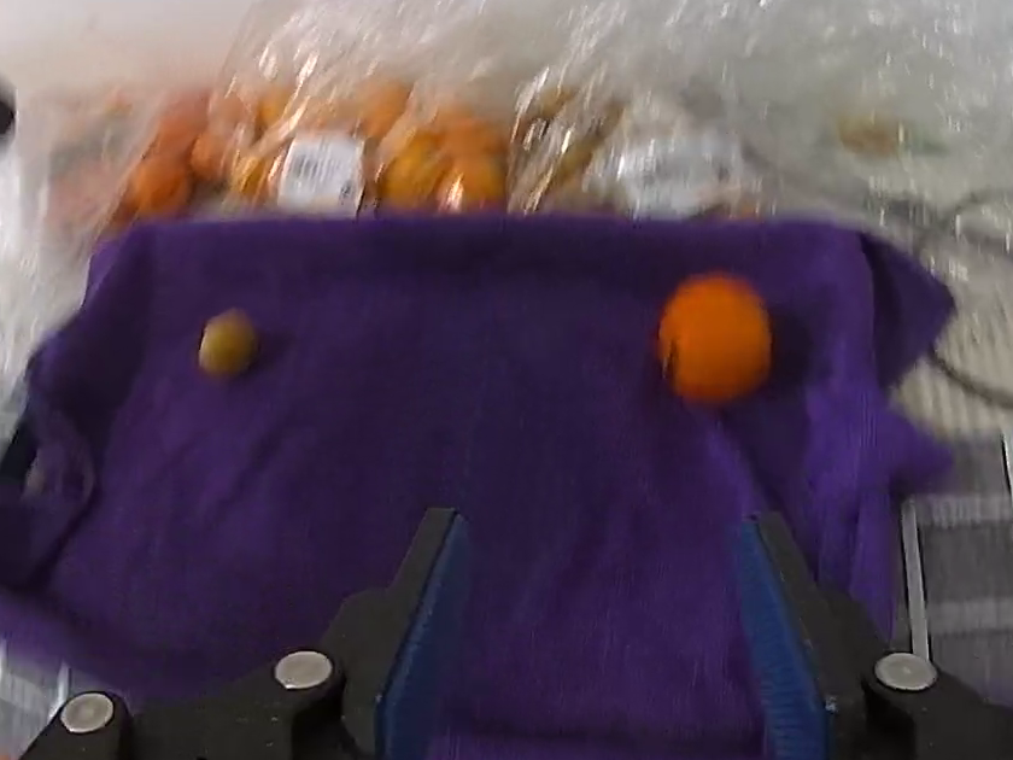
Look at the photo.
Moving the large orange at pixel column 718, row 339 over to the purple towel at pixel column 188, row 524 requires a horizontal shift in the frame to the left.
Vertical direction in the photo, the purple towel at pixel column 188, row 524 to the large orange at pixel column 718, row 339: up.
